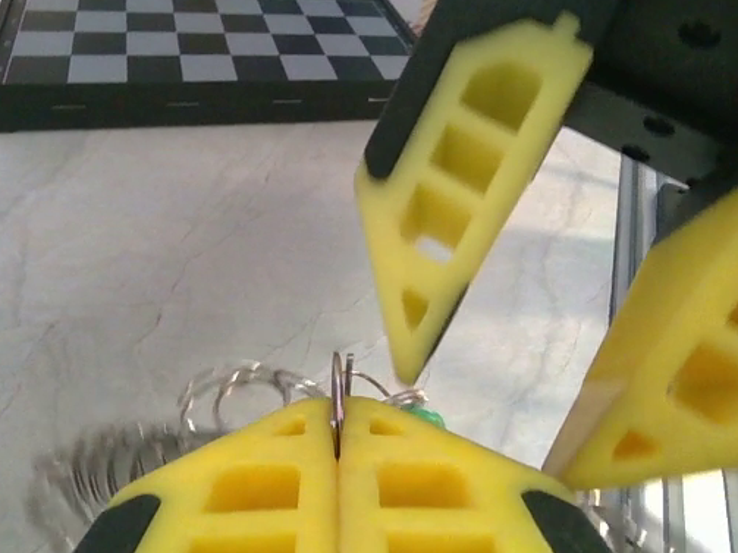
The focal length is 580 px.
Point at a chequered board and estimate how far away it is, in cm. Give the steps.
Pixel: (66, 37)
Endpoints: (2, 36), (404, 36)
Size in the image = 404 - 2 = 402 px
Physical size ≈ 33.5 cm
Distance from the camera = focal length · physical size / size in the image = 580 · 33.5 / 402 = 48.3 cm
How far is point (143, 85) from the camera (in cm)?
41.5
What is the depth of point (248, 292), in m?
0.33
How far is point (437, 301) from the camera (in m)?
0.09
